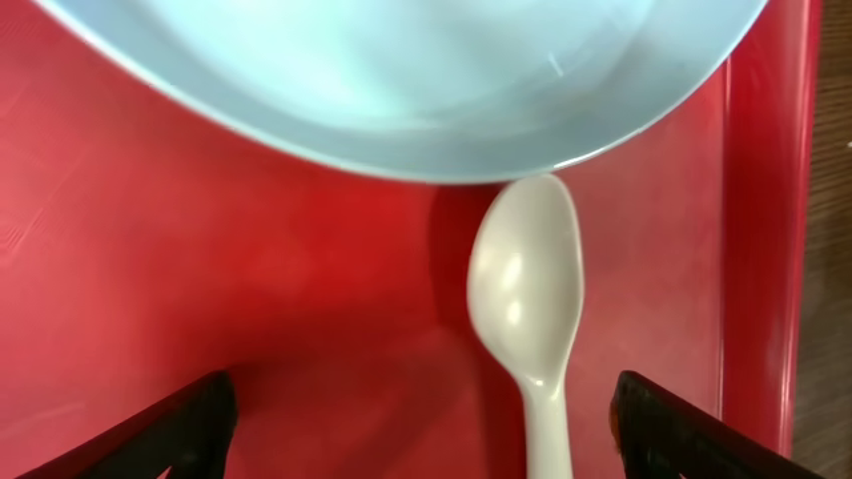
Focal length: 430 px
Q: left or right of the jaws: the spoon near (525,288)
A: That's right.
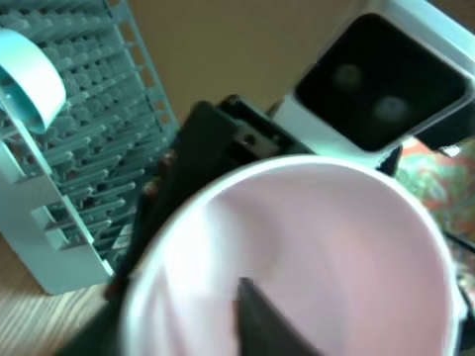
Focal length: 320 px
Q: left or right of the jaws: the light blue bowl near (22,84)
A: That's left.
